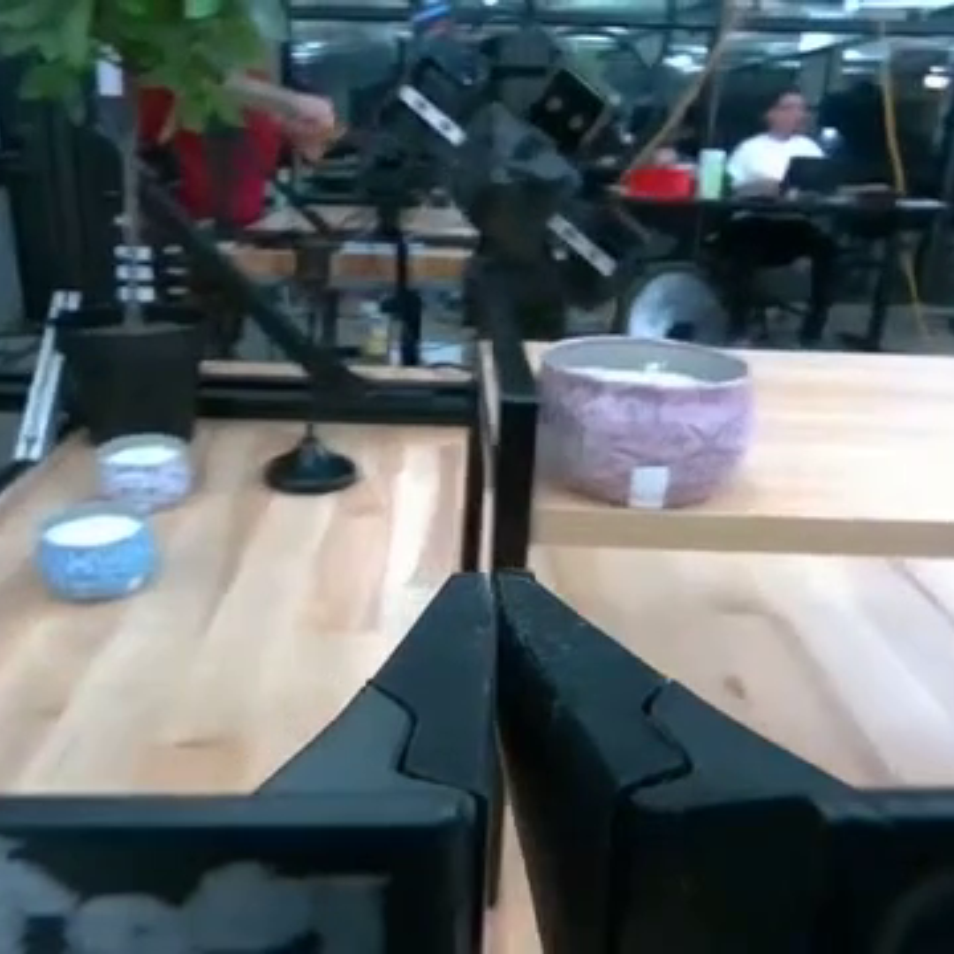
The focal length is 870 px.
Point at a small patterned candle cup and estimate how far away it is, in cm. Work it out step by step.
Location: (96, 552)
Edge pixels: (38, 552), (155, 552)
Size in pixels = 155 − 38 = 117 px
Physical size ≈ 6.0 cm
Depth = focal length × physical size / size in pixels = 870 × 6.0 / 117 = 44.6 cm
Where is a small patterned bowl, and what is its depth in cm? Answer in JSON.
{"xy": [645, 398], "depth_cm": 22.3}
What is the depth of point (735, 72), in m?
3.972
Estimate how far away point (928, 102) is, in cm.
394.8
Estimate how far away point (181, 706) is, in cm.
38.7
